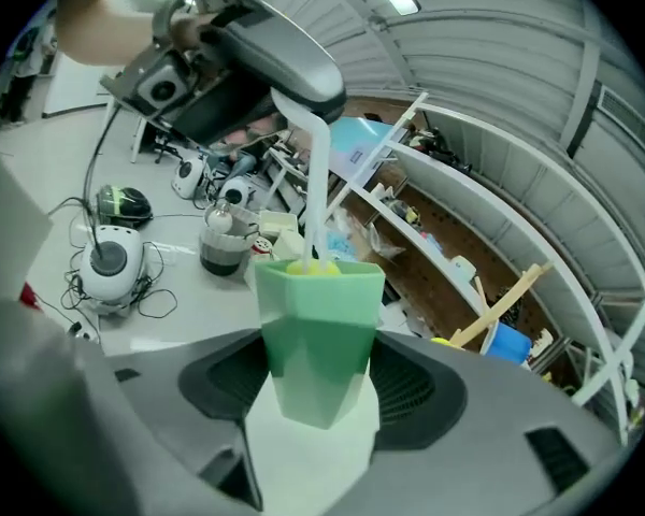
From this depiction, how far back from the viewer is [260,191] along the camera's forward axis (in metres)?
2.586

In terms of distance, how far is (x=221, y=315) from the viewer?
873 millimetres

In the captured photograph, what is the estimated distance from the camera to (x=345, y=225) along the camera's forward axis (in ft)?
4.413

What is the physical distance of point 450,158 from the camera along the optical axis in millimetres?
700

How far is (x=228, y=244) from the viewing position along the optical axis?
2.832ft

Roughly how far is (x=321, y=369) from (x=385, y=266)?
1.326 meters

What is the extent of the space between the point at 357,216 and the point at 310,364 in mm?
1923

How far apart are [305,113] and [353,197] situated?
2.039m

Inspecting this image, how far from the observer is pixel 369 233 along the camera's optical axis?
3.685 feet

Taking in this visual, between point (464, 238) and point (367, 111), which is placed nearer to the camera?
point (464, 238)

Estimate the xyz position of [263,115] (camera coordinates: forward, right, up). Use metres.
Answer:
(0.083, -0.039, 0.095)

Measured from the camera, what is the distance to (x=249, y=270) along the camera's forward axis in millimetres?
1094

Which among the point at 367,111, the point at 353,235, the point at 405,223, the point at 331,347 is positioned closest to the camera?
the point at 331,347

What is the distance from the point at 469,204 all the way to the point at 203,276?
1834 mm

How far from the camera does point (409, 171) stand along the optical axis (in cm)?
122.7

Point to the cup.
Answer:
(318, 335)

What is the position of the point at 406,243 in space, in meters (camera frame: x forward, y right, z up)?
(1.482, 0.830, 0.139)

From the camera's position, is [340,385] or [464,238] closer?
[340,385]
